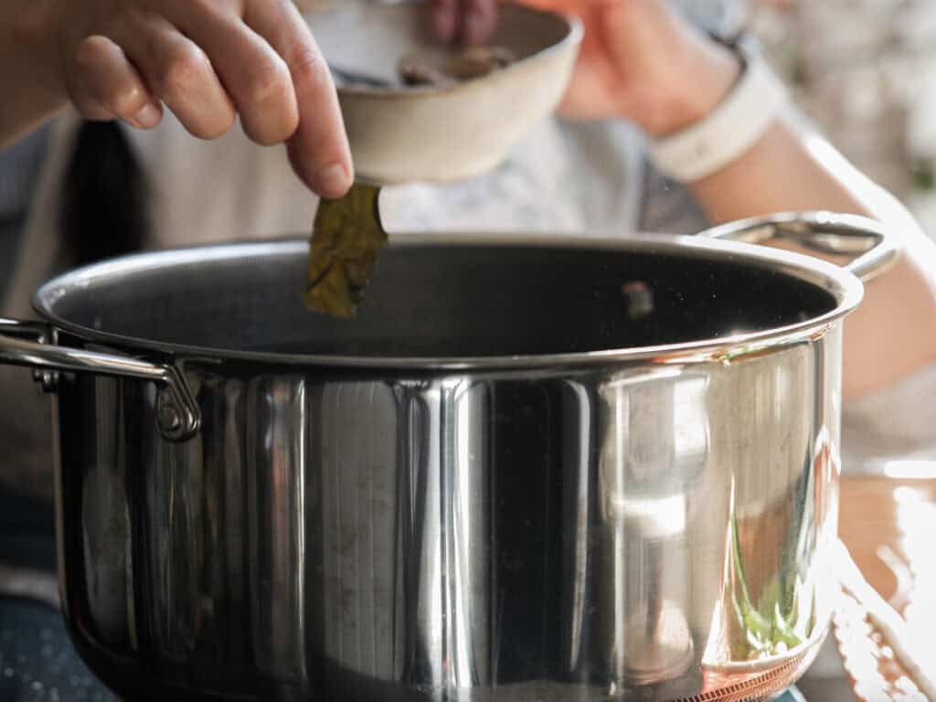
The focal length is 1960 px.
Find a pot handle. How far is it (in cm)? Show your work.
Position in the image: (820, 238)
Edge pixels: (702, 232), (898, 249)
Apparent span = sqrt((898 - 702)^2 + (249 - 232)^2) = 197 px
Actual span: about 6.8 cm
Distance = focal length * actual span / apparent span = 1960 * 6.8 / 197 = 67.7 cm
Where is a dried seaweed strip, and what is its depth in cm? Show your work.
Position in the image: (344, 250)
Edge pixels: (327, 313), (361, 184)
Apparent span = sqrt((361 - 327)^2 + (313 - 184)^2) = 133 px
Actual span: about 4.5 cm
Distance = focal length * actual span / apparent span = 1960 * 4.5 / 133 = 66.3 cm
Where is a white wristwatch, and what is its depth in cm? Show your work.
Position in the image: (725, 123)
Edge pixels: (670, 176), (775, 77)
Apparent span = sqrt((775 - 670)^2 + (176 - 77)^2) = 144 px
Actual span: about 7.2 cm
Distance = focal length * actual span / apparent span = 1960 * 7.2 / 144 = 98.0 cm
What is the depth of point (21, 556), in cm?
84.0
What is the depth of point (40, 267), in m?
0.91
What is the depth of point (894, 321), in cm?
95.9
